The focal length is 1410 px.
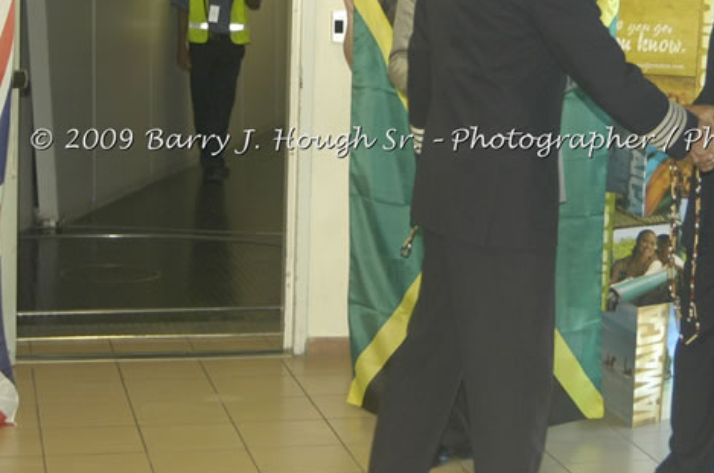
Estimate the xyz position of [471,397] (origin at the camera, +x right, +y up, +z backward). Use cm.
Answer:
(27, -38, -336)

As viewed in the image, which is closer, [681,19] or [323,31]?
[681,19]

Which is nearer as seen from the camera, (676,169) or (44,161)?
(676,169)

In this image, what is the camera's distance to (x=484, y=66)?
3.19 m

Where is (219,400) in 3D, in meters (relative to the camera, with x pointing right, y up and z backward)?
(-0.50, -0.60, -5.29)

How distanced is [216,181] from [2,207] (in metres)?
6.19

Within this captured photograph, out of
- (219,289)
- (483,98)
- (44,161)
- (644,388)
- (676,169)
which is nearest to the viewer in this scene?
(483,98)

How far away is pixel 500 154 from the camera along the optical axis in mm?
3186

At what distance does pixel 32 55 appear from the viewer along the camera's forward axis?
9085 millimetres

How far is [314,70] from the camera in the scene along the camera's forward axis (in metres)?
5.83

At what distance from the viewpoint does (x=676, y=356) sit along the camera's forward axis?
4.14 m

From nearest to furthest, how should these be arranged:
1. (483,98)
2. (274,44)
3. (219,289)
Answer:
(483,98) < (219,289) < (274,44)

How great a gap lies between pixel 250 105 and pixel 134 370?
8.18 metres

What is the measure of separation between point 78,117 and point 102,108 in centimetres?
45

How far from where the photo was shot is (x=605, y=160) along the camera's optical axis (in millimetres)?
4918

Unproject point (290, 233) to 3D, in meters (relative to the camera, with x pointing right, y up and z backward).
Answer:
(-0.28, 0.01, -5.94)

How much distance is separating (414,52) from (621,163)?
1495 millimetres

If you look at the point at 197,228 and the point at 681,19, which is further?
the point at 197,228

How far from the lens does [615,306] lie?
502 centimetres

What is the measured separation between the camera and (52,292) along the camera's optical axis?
7096 mm

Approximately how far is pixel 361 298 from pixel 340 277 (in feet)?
3.18

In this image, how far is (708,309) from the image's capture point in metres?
4.08

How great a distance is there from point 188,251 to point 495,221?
17.7ft
